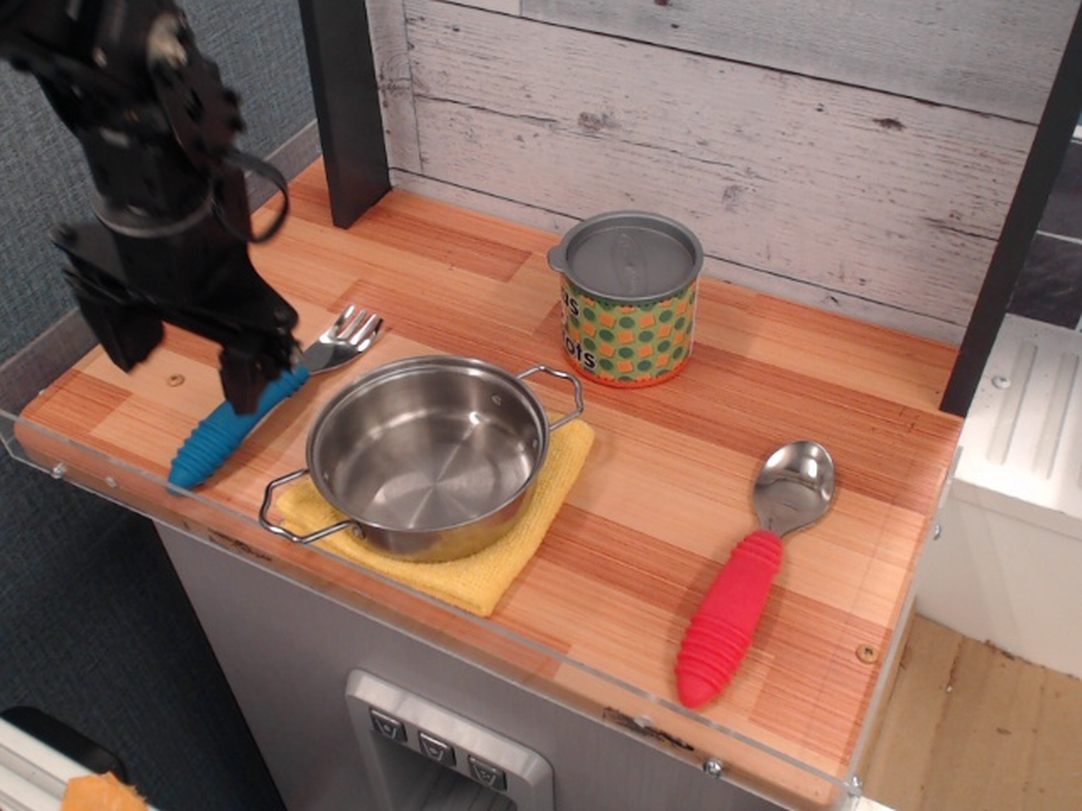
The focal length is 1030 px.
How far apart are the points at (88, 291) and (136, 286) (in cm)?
2.9
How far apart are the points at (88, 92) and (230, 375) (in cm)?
13.6
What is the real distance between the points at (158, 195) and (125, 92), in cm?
5.8
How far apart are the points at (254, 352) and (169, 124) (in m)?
0.10
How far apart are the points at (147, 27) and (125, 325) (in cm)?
16.9
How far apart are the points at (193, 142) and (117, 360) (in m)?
0.14
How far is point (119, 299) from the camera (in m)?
0.41
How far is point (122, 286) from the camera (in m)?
0.41
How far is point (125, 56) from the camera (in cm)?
27.6
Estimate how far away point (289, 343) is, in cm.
39.7
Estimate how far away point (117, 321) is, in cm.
41.5
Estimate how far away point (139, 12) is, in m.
0.28
